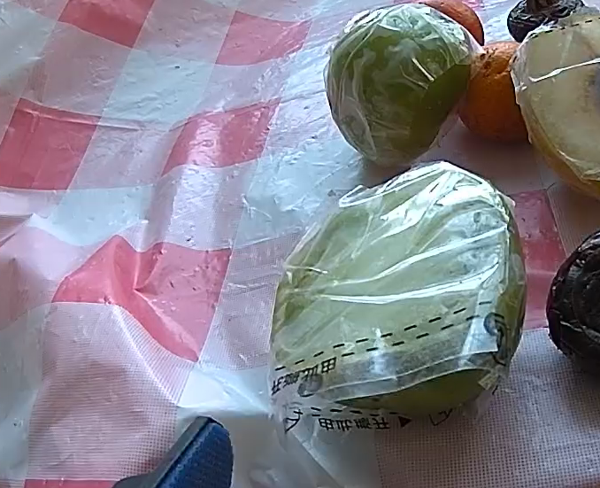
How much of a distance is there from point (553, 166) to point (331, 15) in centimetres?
25.6

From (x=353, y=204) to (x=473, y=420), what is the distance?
0.061 meters

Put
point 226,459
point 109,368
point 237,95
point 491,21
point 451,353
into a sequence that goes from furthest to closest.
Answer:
point 237,95, point 491,21, point 109,368, point 226,459, point 451,353

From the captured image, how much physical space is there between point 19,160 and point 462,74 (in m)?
0.240

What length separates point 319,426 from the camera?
0.132 m

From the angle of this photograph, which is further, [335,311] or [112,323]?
[112,323]

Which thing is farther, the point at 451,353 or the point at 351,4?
the point at 351,4

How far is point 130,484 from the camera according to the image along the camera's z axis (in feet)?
0.299

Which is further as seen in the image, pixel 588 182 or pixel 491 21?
pixel 491 21

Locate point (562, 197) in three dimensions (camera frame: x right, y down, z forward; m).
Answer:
(0.083, -0.016, 0.160)

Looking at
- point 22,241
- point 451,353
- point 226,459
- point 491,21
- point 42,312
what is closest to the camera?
point 451,353

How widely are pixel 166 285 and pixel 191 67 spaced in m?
0.185

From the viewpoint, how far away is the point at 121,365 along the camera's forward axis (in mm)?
142

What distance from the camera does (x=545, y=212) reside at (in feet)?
0.521

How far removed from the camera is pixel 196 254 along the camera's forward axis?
0.205m

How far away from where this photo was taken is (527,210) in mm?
162

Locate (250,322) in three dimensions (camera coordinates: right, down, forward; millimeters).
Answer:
(-16, 25, 174)

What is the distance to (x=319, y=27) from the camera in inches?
13.51

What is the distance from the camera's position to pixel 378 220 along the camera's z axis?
5.03 inches

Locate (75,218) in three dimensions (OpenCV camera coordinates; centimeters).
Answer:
(-11.0, -1.3, 25.0)

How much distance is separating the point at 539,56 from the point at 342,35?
0.075m

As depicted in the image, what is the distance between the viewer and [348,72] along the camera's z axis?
0.181 metres

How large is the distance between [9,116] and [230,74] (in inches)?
5.47
